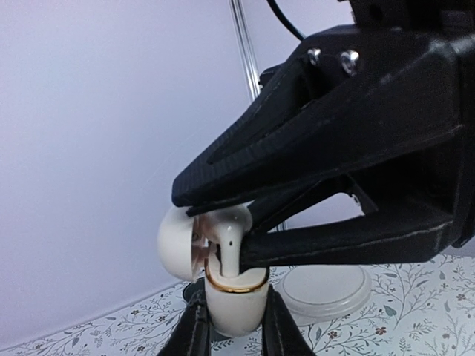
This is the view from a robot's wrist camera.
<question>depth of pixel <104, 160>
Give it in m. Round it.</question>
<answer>approx. 0.51 metres</answer>
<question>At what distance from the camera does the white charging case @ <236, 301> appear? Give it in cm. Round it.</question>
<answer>approx. 7 centimetres</answer>
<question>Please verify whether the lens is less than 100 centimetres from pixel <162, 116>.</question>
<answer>yes</answer>
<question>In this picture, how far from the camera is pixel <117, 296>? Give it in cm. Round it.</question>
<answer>approx. 50 centimetres</answer>
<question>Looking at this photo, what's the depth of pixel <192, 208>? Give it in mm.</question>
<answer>approx. 73 millimetres</answer>
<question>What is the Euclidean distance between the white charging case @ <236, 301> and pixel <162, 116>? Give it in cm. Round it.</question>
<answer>approx. 59 centimetres</answer>
